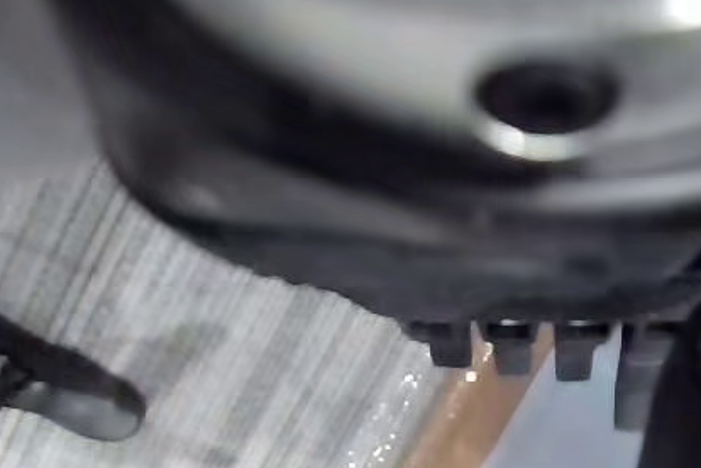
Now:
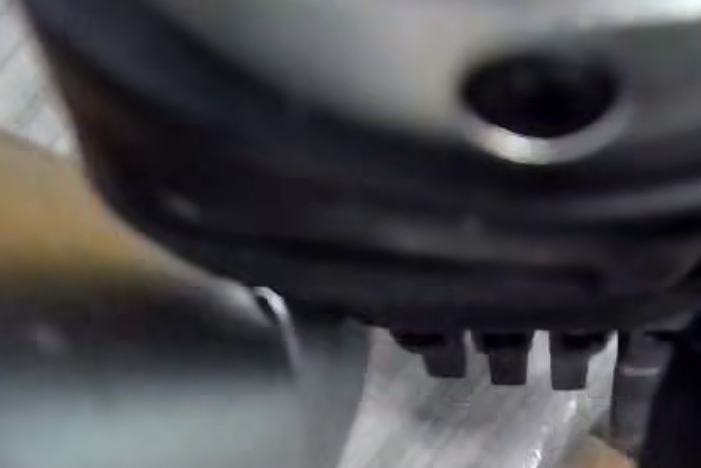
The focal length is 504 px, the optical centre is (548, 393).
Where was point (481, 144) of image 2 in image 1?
moved
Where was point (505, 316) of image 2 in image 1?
on the gripper
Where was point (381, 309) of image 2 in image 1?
on the gripper
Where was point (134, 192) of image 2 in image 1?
on the gripper
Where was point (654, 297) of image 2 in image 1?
on the gripper
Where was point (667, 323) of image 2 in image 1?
on the gripper
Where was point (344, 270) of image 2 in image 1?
on the gripper
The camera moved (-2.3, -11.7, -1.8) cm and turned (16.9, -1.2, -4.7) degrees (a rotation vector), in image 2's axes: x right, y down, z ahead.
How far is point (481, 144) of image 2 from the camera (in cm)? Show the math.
Match in image 1: it moved, so can't triangulate
Estimated depth ≈ 4.4 cm
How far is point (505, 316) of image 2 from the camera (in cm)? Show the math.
Match in image 1: it moves with the camera, so can't triangulate
Estimated depth ≈ 7.0 cm
